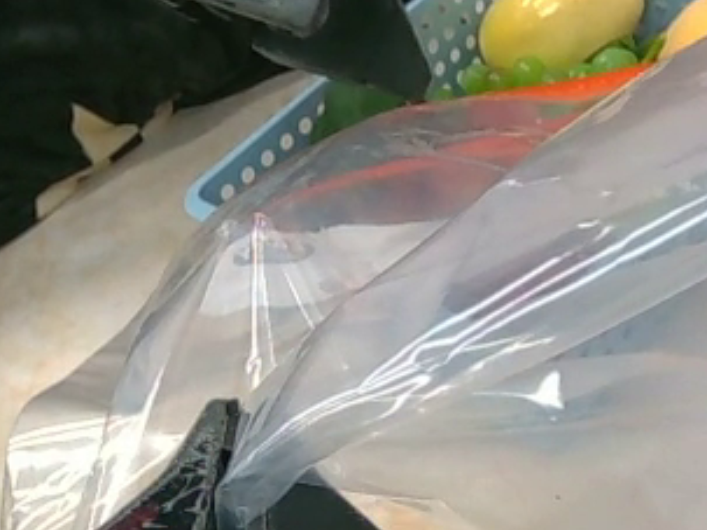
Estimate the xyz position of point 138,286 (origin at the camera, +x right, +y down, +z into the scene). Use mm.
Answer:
(-131, 13, 549)

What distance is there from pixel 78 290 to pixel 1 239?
4.12 inches

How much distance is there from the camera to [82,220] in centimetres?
62.1

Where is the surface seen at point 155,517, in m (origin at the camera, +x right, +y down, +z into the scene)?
(-0.021, 0.026, 0.092)

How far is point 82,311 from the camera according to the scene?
54.7cm

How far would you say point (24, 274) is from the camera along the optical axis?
23.37 inches

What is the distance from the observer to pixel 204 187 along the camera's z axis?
0.46 meters

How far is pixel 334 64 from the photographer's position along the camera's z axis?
1.120 ft

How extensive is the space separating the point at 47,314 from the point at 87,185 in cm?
13.2

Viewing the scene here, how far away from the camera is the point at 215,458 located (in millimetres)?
111

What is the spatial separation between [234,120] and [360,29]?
1.105 feet

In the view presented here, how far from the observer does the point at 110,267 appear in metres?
0.57

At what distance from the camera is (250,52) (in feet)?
2.20

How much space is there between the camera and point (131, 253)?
57.7 cm

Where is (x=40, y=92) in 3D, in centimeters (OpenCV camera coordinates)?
(-21.2, -11.7, 60.6)
